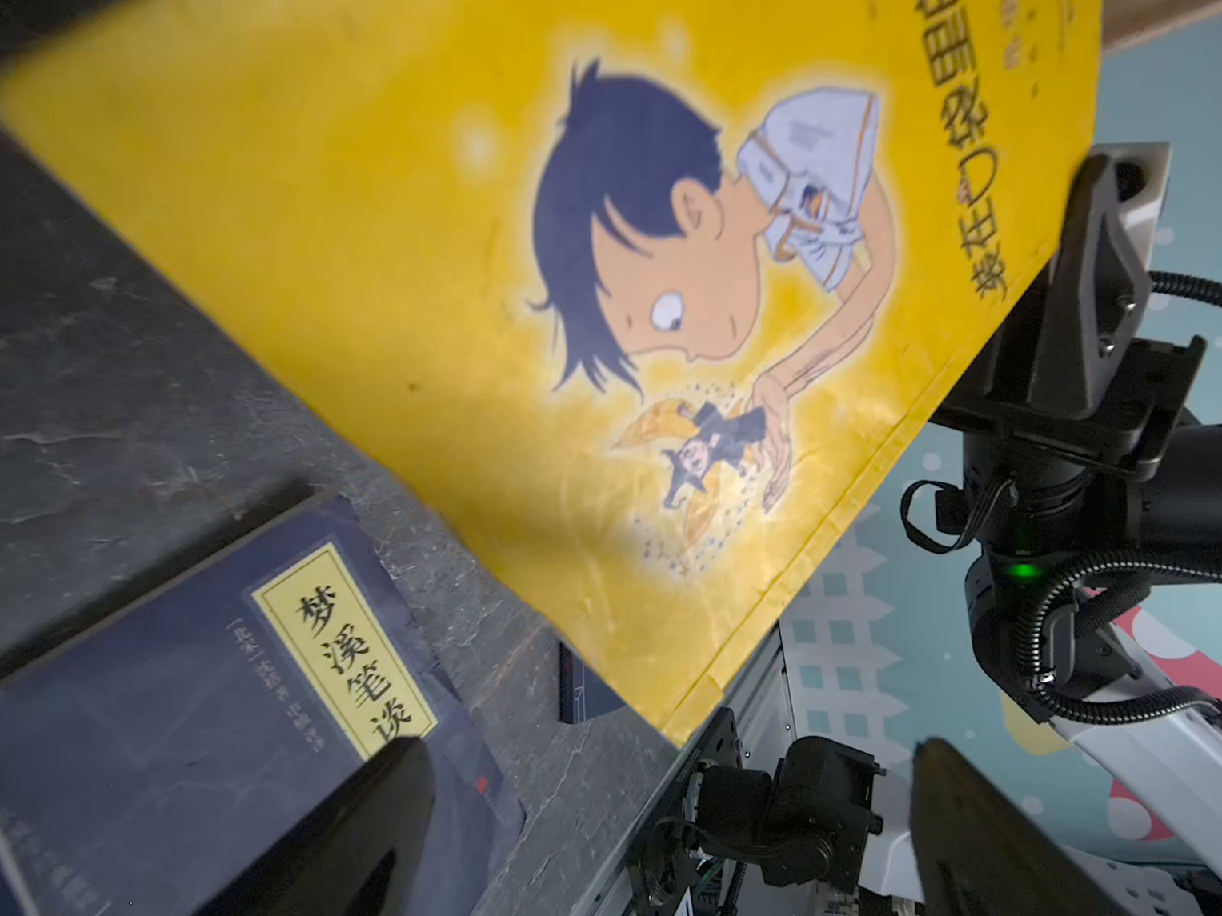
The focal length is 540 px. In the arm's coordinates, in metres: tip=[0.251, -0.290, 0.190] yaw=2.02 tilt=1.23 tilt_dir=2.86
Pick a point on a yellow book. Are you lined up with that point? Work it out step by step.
Yellow book: pixel (627, 258)
Spot straight below the gripper: (184, 724)
Offset right in the picture ≈ -0.026 m, ignoring height (the point only appears right of the landing spot because of the viewpoint)
Offset up in the picture ≈ 0.080 m
Picture right, in the arm's axes = (cos(yaw), sin(yaw)) = (cos(2.02), sin(2.02)) = (-0.434, 0.901)
Picture up, in the arm's axes = (-sin(yaw), cos(yaw)) = (-0.901, -0.434)
Move = offset right · picture right + offset up · picture up = -0.026 · (-0.434, 0.901) + 0.080 · (-0.901, -0.434) = (-0.061, -0.058) m
Goal = tip + move = (0.251, -0.290) + (-0.061, -0.058) = (0.190, -0.348) m
Distance to move = √((-0.061)² + (-0.058)²) = 0.084 m
Lined up (within 0.02 m)? 0.084 ≥ 0.02, so no
